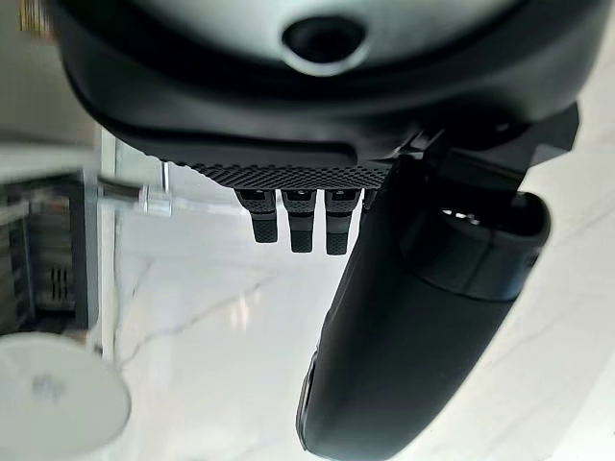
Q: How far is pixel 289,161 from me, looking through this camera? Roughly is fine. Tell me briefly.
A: Seen from the camera, pixel 289,161 lies at a depth of 0.07 m.
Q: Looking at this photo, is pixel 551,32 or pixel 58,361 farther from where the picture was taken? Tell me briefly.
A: Looking at pixel 551,32 and pixel 58,361, the one further back is pixel 58,361.
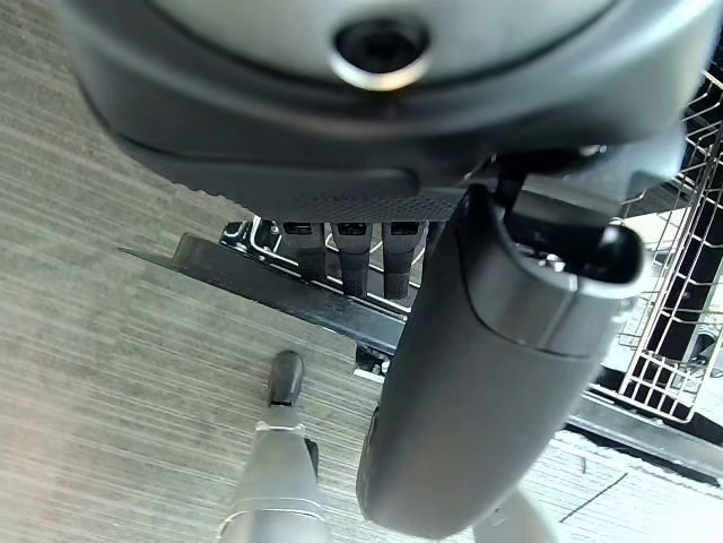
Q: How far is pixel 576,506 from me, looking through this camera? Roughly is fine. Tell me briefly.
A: Seen from the camera, pixel 576,506 lies at a depth of 0.96 m.
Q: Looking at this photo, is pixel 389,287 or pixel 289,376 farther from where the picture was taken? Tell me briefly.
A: Looking at pixel 389,287 and pixel 289,376, the one further back is pixel 289,376.
